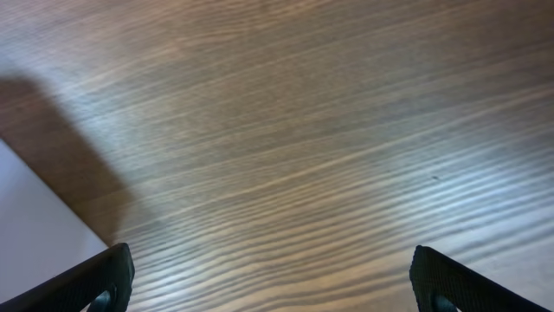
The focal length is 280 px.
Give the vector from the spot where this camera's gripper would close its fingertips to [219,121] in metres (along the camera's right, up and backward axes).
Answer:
(-0.045, 0.062, -0.138)

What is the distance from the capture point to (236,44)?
220 millimetres

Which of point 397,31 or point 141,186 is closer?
point 397,31

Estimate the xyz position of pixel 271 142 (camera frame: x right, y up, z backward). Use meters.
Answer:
(-0.003, 0.010, -0.238)

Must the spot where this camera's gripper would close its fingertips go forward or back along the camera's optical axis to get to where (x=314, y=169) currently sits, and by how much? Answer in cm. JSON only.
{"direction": "forward", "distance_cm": 14.9}

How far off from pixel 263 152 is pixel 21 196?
215 millimetres

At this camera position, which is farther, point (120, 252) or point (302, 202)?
point (302, 202)

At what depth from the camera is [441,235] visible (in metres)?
0.26

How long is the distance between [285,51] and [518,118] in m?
0.21

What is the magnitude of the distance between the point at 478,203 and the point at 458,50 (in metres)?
0.14

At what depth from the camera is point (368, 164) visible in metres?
0.24

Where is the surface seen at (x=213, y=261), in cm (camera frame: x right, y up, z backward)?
(-5.7, -9.9, -26.1)

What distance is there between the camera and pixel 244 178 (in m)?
0.24

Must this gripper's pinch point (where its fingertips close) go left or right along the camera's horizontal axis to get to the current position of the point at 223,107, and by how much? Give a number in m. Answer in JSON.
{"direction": "left", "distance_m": 0.041}

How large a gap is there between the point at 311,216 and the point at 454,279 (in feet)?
0.60

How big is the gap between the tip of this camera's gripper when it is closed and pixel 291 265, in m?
0.18

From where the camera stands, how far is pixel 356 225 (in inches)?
10.11

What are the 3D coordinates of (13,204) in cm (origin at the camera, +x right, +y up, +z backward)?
(-22.8, -4.4, -24.3)

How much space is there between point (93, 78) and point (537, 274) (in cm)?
44.3

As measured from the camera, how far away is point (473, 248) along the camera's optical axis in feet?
0.87

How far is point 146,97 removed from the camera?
227mm

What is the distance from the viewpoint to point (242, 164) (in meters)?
0.24

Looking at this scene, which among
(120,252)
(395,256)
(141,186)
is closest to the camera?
(120,252)

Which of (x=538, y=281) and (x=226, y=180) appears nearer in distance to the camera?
(x=226, y=180)

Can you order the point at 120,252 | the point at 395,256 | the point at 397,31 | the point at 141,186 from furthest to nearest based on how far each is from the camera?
the point at 395,256
the point at 141,186
the point at 397,31
the point at 120,252

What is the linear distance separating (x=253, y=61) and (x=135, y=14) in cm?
9.6

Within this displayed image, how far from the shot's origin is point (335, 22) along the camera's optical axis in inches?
8.59
